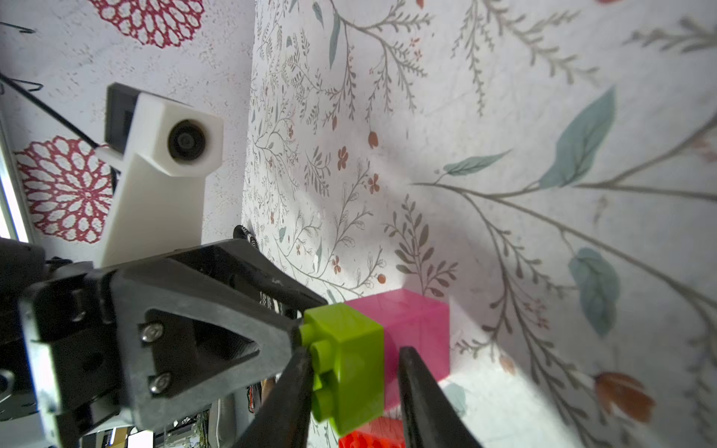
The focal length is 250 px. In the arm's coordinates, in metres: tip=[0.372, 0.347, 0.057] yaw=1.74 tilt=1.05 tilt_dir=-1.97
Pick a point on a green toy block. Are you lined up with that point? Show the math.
Green toy block: at (342, 336)
Where the gripper would land, going straight down: (357, 362)
Error right in the image: about 0.007 m, after correcting for the viewing angle (in raw pixels, the point is left of the landing spot)
Error up in the image: about 0.013 m
Image right, in the arm's axes = (cos(yaw), sin(yaw)) = (cos(1.74), sin(1.74)) = (-0.168, 0.986)
Image up, in the arm's axes = (-sin(yaw), cos(yaw)) = (-0.986, -0.168)
Move = error right * image right + error up * image up = 0.007 * (-0.168, 0.986) + 0.013 * (-0.986, -0.168) = (-0.014, 0.005) m
Target = tip + move = (0.372, 0.347) + (-0.014, 0.005) = (0.358, 0.352) m
Length of the move = sqrt((-0.014)^2 + 0.005^2) = 0.015 m
Lined up (within 0.02 m)? 0.015 < 0.02, so yes
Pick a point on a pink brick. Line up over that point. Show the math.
Pink brick: at (412, 316)
Where the gripper would land, going straight down: (357, 362)
Error right in the image: about 0.007 m
Error up in the image: about 0.014 m
Image right, in the arm's axes = (cos(yaw), sin(yaw)) = (cos(1.74), sin(1.74)) = (-0.168, 0.986)
Image up, in the arm's axes = (-sin(yaw), cos(yaw)) = (-0.986, -0.168)
Move = error right * image right + error up * image up = 0.007 * (-0.168, 0.986) + 0.014 * (-0.986, -0.168) = (-0.015, 0.005) m
Target = tip + move = (0.372, 0.347) + (-0.015, 0.005) = (0.357, 0.352) m
Length of the move = sqrt((-0.015)^2 + 0.005^2) = 0.016 m
Lined up already (within 0.02 m)? 0.016 < 0.02, so yes
